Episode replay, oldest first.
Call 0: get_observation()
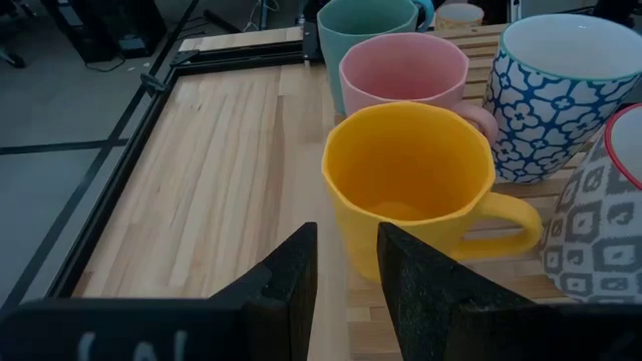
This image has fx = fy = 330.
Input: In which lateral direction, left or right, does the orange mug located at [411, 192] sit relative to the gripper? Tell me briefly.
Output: Easy: right.
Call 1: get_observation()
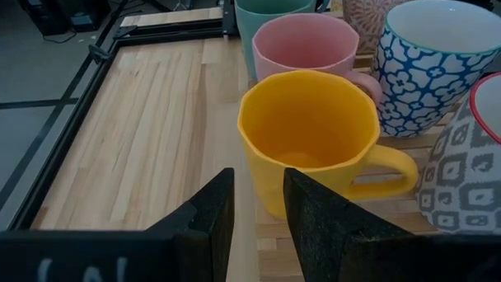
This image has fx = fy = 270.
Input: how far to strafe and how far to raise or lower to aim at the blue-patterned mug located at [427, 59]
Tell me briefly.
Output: Just 126mm right and 42mm up.
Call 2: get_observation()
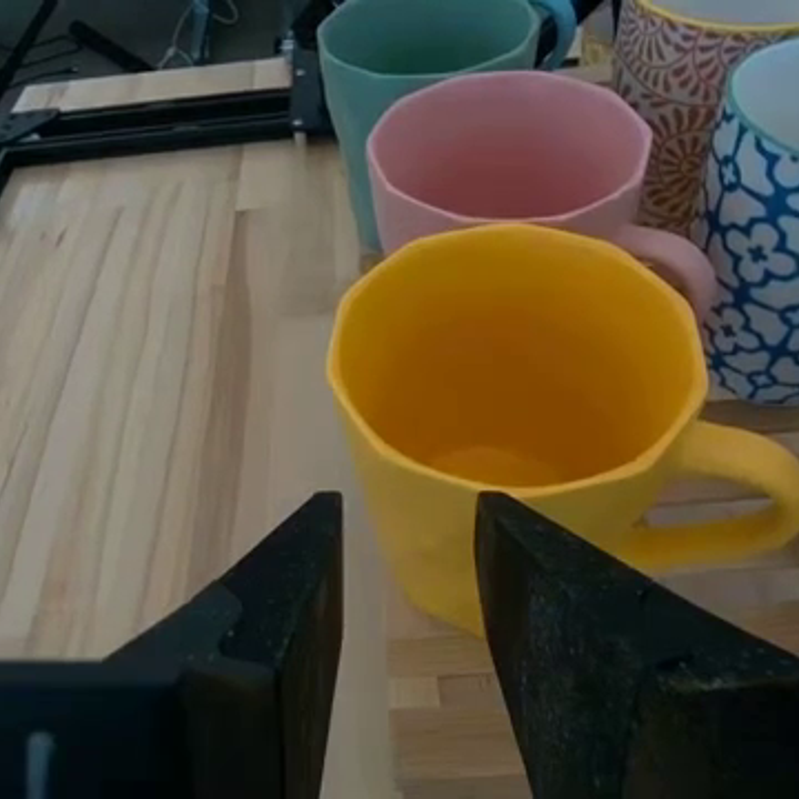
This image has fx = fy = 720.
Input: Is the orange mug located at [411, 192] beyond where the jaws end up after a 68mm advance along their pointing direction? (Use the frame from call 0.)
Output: yes
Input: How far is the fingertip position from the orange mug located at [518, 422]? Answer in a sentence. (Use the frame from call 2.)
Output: The fingertips are 138mm from the orange mug located at [518, 422].
